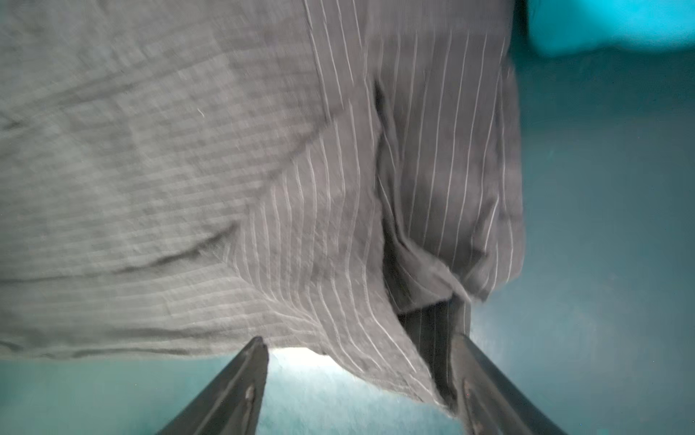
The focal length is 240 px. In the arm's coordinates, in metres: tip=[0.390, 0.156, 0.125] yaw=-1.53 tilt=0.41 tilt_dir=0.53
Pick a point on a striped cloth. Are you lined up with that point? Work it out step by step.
Striped cloth: at (261, 171)
Where the gripper would land: (375, 262)
Offset right in the image ≈ -0.094 m
Offset up in the image ≈ 0.071 m
Image right, in the arm's axes = (cos(yaw), sin(yaw)) = (cos(-1.53), sin(-1.53)) = (0.041, -0.999)
Image up, in the arm's axes = (-sin(yaw), cos(yaw)) = (0.999, 0.041)
Move = offset right · image right + offset up · image up = -0.094 · (0.041, -0.999) + 0.071 · (0.999, 0.041) = (0.067, 0.097) m
New position = tip + move = (0.390, 0.156) + (0.067, 0.097) = (0.457, 0.253) m
Distance to move = √(0.067² + 0.097²) = 0.118 m
Lined up (within 0.02 m)? 0.118 ≥ 0.02, so no
